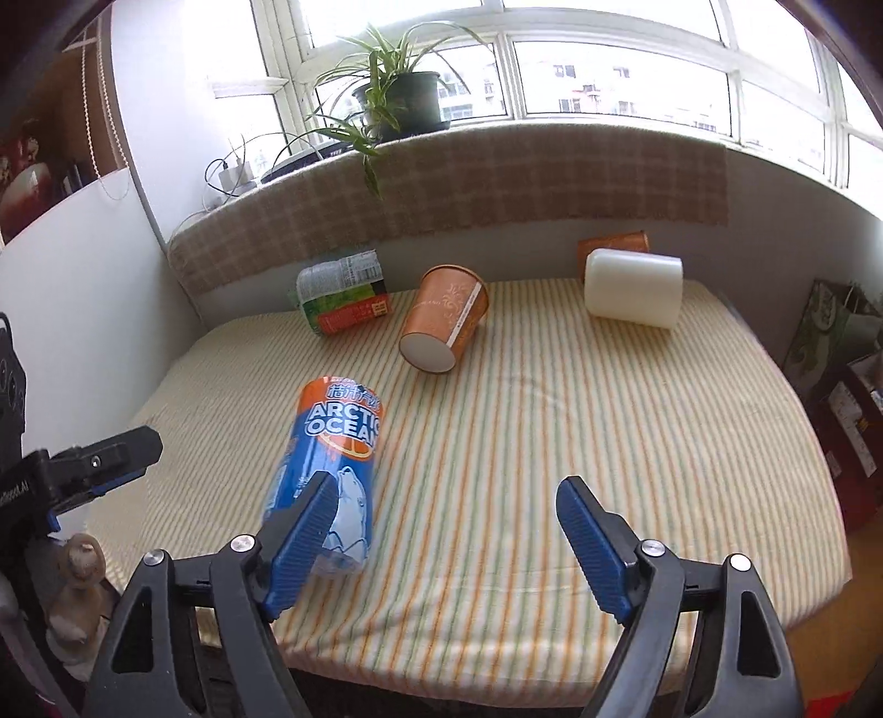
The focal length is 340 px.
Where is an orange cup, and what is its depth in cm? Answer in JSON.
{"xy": [452, 300], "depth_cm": 29.2}
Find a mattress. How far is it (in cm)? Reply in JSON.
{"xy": [685, 429], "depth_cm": 21.2}
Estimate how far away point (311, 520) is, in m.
0.089
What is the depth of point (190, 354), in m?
0.468
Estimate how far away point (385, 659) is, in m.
0.144
